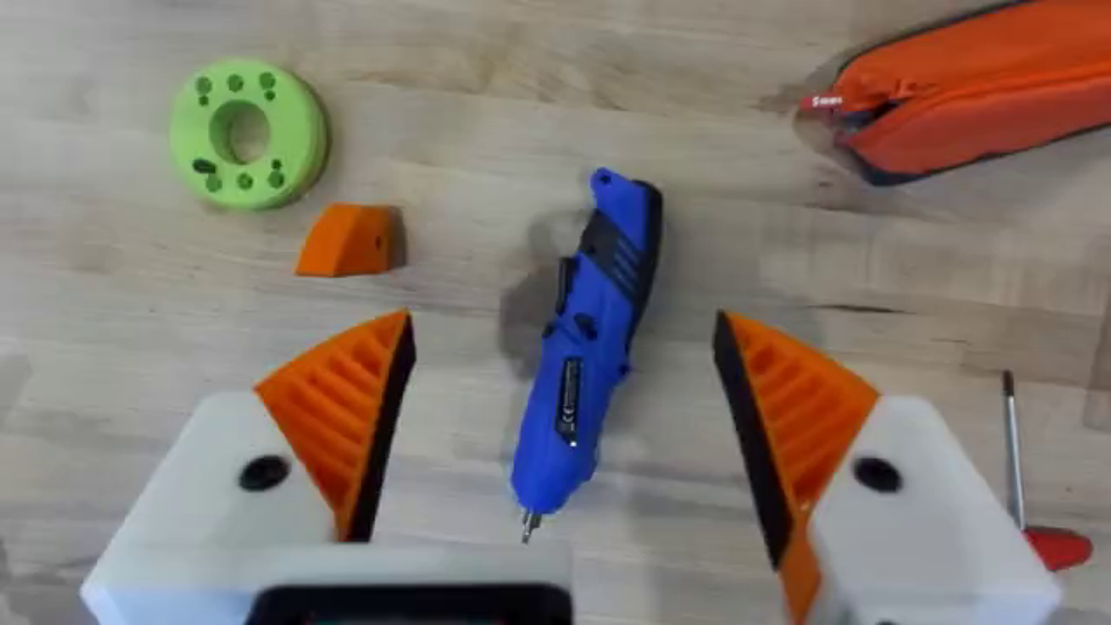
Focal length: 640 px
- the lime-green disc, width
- 90 millimetres
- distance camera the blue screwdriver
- 356 millimetres
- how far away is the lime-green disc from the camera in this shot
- 377 millimetres
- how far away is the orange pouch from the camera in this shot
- 294 millimetres
